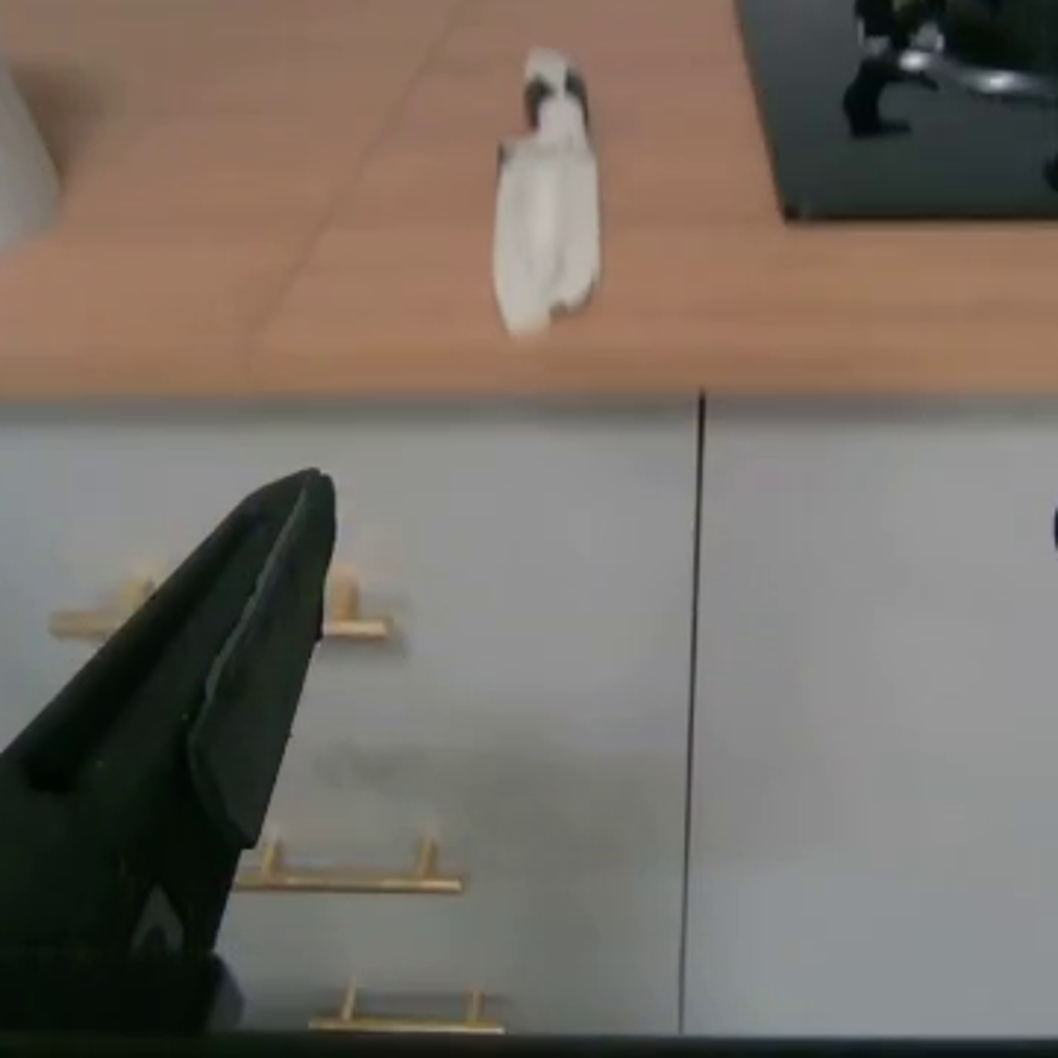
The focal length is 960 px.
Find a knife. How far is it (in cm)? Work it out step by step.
Location: (545, 218)
Opposite edges: (498, 192), (598, 192)
Size in pixels = 598 - 498 = 100 px
Real size ≈ 4.1 cm
Distance = focal length × real size / size in pixels = 960 × 4.1 / 100 = 39.4 cm
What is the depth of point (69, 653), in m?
0.47
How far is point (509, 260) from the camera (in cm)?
35.3
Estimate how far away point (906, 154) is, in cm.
42.5
